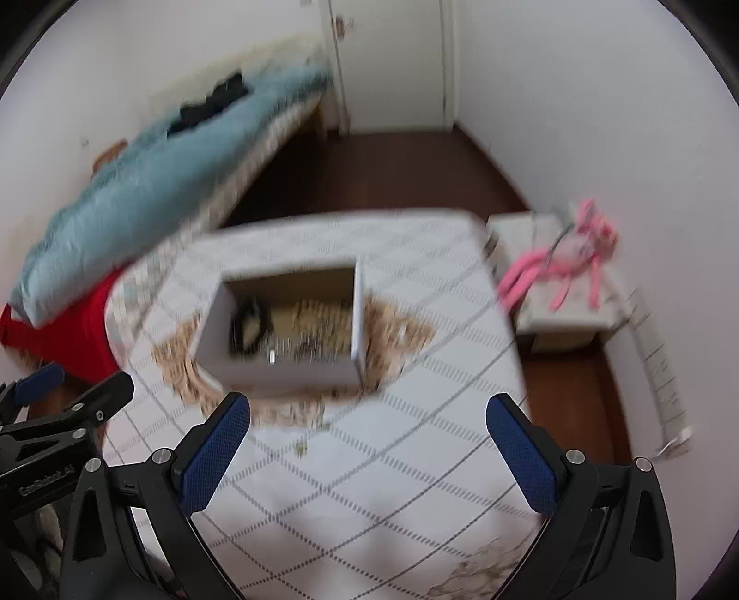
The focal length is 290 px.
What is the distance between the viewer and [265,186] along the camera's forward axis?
1535 millimetres

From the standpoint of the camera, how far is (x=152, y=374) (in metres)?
0.33

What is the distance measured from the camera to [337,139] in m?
1.94

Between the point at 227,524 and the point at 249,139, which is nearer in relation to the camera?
the point at 227,524

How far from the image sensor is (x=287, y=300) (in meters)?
0.36

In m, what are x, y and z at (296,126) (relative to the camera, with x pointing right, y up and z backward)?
(-0.351, 0.931, -1.163)

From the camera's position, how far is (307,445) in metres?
0.26

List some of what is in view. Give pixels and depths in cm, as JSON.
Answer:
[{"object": "white diamond-patterned cloth", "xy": [370, 484], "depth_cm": 23.5}, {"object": "pink plush toy", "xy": [568, 258], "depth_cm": 63.7}, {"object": "jewelry", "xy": [318, 328], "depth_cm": 34.3}]

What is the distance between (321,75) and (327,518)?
1982 millimetres

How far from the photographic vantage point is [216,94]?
41.96 inches

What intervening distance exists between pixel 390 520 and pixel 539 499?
20.4 cm

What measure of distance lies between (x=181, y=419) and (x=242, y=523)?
151 mm

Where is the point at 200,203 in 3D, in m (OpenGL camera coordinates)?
(-0.416, 0.276, -0.586)

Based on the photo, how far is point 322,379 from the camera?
0.28m

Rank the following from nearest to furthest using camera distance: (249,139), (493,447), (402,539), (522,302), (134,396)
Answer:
(402,539) < (493,447) < (134,396) < (522,302) < (249,139)

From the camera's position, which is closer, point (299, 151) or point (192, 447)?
point (192, 447)

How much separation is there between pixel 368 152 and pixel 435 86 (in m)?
0.83

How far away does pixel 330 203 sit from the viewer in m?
1.32
